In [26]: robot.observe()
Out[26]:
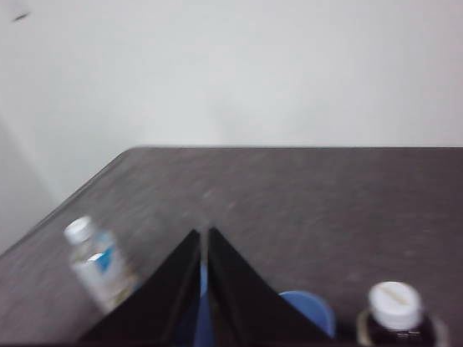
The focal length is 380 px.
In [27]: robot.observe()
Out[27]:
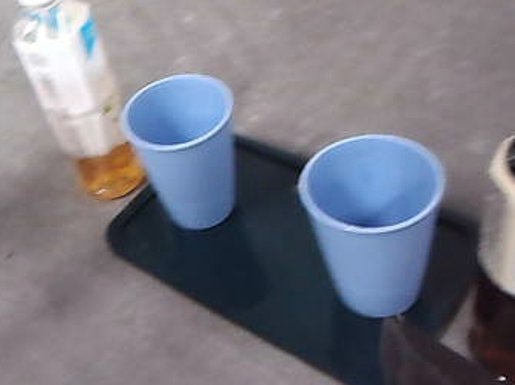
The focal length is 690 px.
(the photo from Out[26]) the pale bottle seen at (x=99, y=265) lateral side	left
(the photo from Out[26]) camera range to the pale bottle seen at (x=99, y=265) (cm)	47.6
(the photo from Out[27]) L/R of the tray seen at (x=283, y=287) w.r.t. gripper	right
